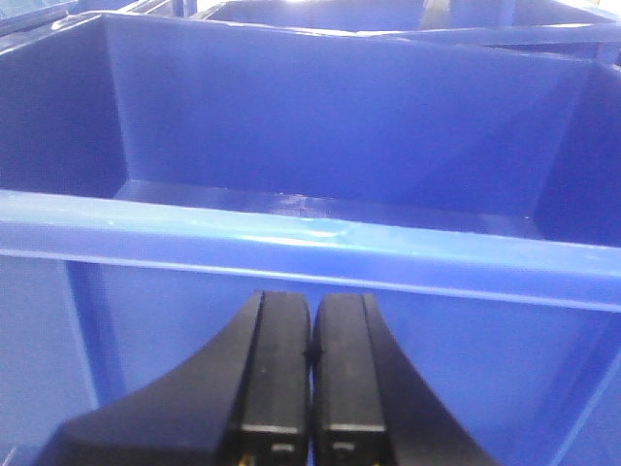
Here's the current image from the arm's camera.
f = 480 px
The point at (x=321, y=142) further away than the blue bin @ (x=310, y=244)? Yep
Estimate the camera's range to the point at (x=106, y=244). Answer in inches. About 6.4 in
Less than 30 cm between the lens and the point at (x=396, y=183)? Nope
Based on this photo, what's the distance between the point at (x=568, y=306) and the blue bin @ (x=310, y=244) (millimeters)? About 86 mm
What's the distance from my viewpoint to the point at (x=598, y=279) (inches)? About 6.7 in
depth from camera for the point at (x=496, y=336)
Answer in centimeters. About 17.6 cm
